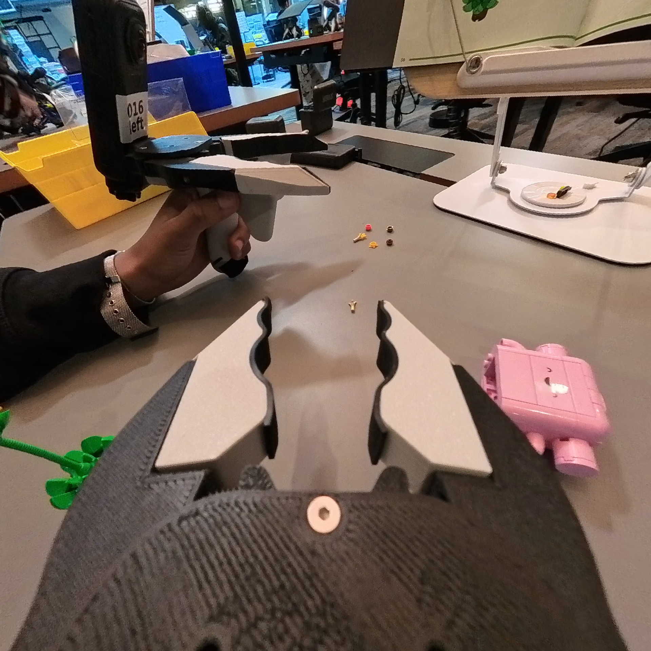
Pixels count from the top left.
**Question:** What's the depth to the point at (5, 382)? Use metres.
**Answer:** About 0.223 m.

**Question:** From this vantage point, how far off is the pink block at (542, 398)? Use metres.
**Answer:** About 0.141 m.

**Question:** Compute the depth of the point at (37, 12) in camera coordinates. Use metres.
**Answer:** About 3.981 m.

**Question:** What's the distance between the point at (5, 382) and the pink block at (542, 398)? Use metres.
**Answer:** About 0.382 m.

**Question:** distance from camera to the point at (86, 65)? Use metres.
**Answer:** About 0.176 m.

**Question:** At what distance from the camera does the point at (609, 556) appear? Use metres.
**Answer:** About 0.124 m.

